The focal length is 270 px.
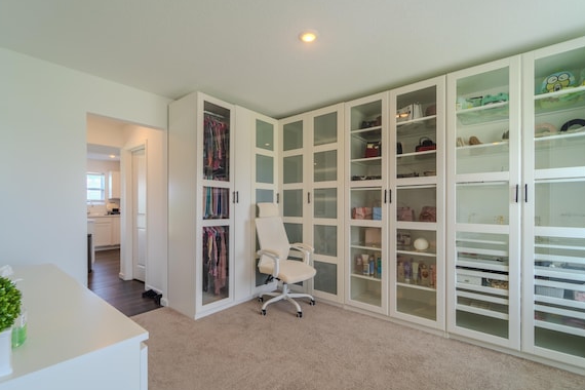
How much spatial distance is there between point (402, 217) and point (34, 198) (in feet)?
11.2

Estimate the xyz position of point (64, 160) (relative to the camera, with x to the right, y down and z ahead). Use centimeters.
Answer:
(-211, -32, 243)

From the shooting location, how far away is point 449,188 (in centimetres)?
248

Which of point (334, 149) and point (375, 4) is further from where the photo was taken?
point (334, 149)

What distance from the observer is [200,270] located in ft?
9.26

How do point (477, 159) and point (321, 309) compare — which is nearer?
point (477, 159)

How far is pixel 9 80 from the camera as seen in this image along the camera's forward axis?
215cm

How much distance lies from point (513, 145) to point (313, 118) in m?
2.04

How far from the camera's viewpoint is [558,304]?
2.04 m

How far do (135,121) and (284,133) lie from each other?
1.83 metres

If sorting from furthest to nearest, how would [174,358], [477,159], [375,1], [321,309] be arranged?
[321,309], [477,159], [174,358], [375,1]

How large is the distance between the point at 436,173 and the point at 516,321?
134cm

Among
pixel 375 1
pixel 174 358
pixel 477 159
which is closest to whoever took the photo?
pixel 375 1

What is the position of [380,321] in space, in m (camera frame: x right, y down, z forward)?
(0.90, 1.31, 2.77)

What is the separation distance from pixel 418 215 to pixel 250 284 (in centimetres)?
213

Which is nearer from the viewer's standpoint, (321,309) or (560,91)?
(560,91)

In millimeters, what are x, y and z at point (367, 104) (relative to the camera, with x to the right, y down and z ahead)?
(846, -1022, 3042)

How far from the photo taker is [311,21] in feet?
6.01

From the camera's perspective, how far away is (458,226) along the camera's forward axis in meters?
2.43

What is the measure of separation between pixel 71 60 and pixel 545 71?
3.99 m

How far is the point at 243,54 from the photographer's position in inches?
88.5

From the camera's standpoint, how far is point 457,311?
8.00ft

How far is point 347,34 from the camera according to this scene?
6.51 ft
